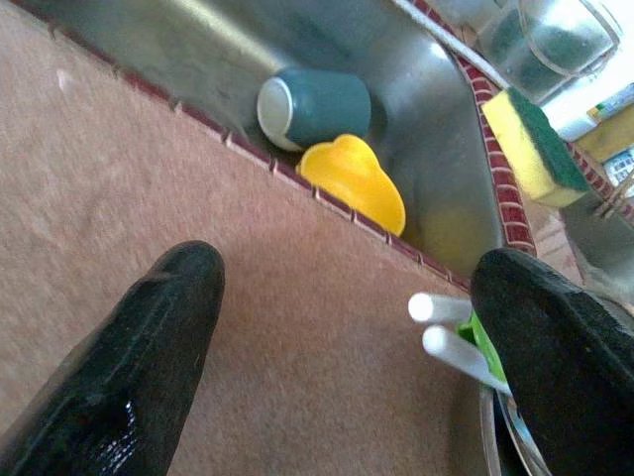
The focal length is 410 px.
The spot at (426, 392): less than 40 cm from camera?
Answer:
yes
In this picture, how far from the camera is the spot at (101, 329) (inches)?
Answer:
2.6 in
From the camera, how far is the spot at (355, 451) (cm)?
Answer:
12.1 cm
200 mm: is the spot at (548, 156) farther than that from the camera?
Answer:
yes
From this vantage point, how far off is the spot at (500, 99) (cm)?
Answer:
33.8 cm
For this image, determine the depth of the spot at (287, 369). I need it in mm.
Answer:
120 mm
